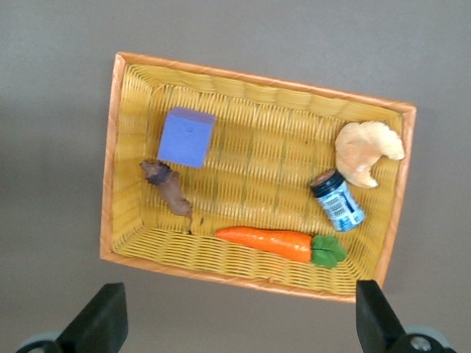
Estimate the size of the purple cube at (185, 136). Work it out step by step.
True size: about 7.4 cm
Edges: (180, 163), (192, 110)
Size in pixels = sqrt((192 - 180)^2 + (163 - 110)^2) = 54 px
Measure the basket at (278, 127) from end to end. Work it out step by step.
True size: about 39.2 cm
Edges: (105, 155), (400, 209)
Size in pixels = sqrt((400 - 105)^2 + (209 - 155)^2) = 300 px
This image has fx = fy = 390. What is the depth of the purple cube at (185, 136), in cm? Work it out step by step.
Depth = focal length * true size / size in pixels = 390 * 7.4 / 54 = 53.4 cm
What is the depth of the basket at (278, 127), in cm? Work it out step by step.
Depth = focal length * true size / size in pixels = 390 * 39.2 / 300 = 51.0 cm
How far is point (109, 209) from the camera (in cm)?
51.4
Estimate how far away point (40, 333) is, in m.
0.616
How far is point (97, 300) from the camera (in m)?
0.133
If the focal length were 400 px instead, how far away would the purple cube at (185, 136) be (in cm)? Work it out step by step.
Depth = focal length * true size / size in pixels = 400 * 7.4 / 54 = 54.8 cm
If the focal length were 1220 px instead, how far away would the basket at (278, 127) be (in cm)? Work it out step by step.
Depth = focal length * true size / size in pixels = 1220 * 39.2 / 300 = 159.4 cm
